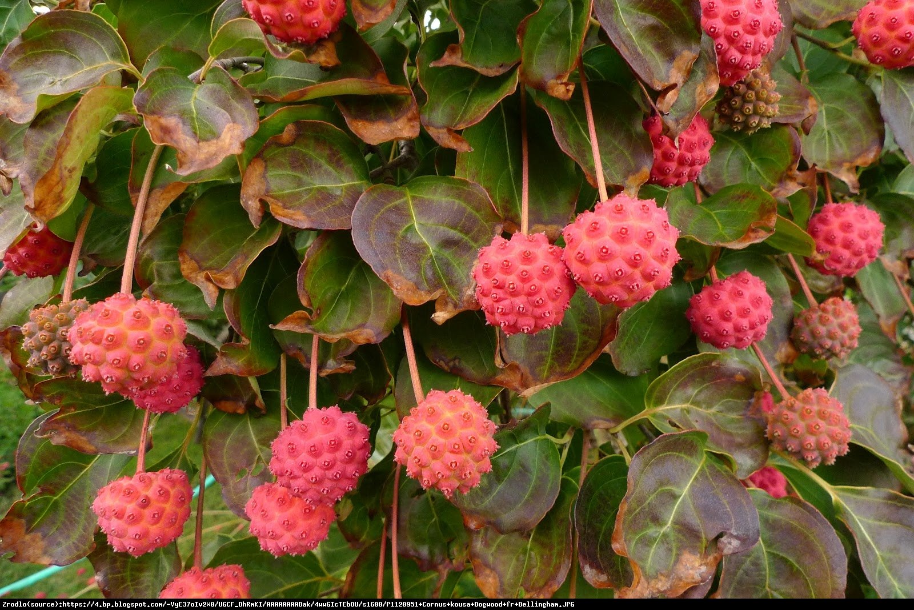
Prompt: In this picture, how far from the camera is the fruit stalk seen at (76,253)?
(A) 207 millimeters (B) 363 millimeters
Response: (A) 207 millimeters

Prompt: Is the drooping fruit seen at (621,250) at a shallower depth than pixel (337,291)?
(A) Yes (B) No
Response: (A) Yes

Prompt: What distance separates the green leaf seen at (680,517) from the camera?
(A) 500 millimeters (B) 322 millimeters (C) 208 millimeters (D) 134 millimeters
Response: (C) 208 millimeters

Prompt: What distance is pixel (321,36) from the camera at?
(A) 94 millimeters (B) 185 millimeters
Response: (B) 185 millimeters

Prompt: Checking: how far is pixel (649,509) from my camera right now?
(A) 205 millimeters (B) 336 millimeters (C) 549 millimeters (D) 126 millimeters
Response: (A) 205 millimeters

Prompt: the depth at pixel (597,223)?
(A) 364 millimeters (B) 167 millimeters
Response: (B) 167 millimeters

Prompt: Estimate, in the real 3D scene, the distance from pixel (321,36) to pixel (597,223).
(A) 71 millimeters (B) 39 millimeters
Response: (A) 71 millimeters

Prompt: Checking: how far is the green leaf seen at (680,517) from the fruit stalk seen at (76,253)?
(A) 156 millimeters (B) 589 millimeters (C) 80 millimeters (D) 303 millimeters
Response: (A) 156 millimeters

